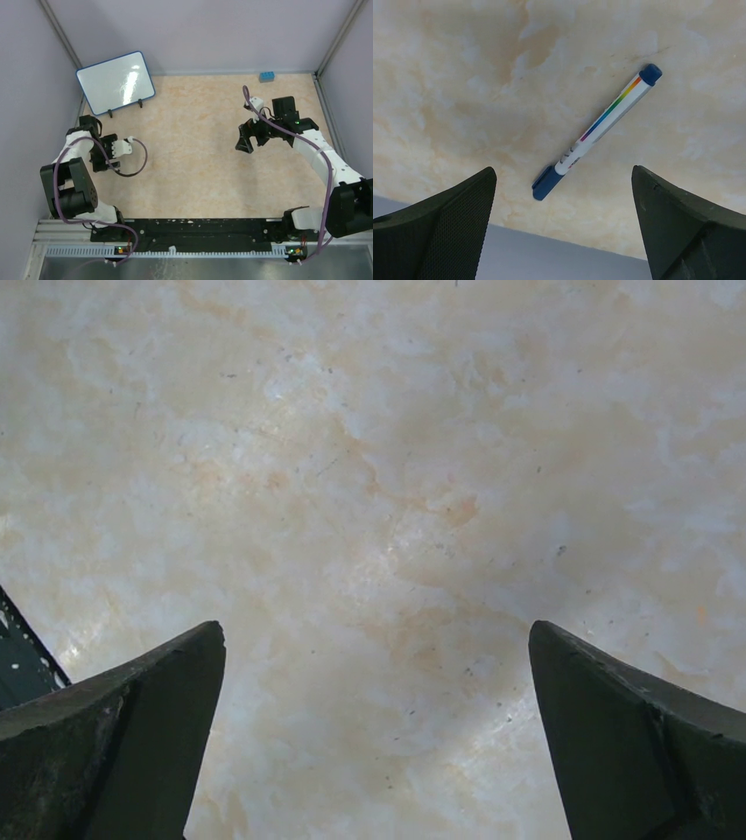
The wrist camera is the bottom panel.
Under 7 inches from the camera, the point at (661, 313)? no
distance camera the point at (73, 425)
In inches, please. 13.7 inches
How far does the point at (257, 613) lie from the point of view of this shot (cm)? 31.4 centimeters
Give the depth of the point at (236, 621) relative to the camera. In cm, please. 31.8 centimeters
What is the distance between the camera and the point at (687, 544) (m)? 0.247 meters
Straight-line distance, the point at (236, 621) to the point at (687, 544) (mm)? 258 millimeters
